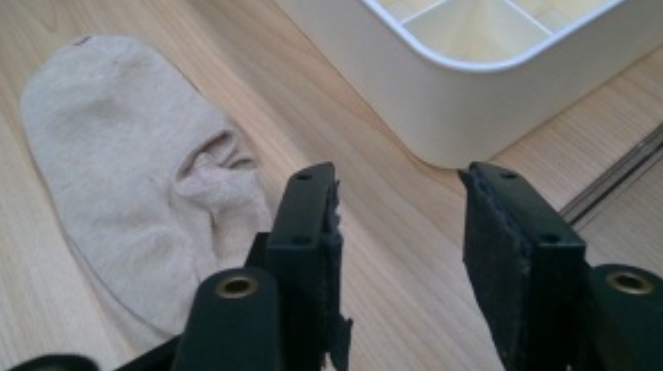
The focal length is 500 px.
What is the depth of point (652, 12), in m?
0.203
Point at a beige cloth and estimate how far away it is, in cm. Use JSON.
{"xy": [144, 162], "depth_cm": 23.4}
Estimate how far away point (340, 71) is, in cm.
25.0
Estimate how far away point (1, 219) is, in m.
0.221
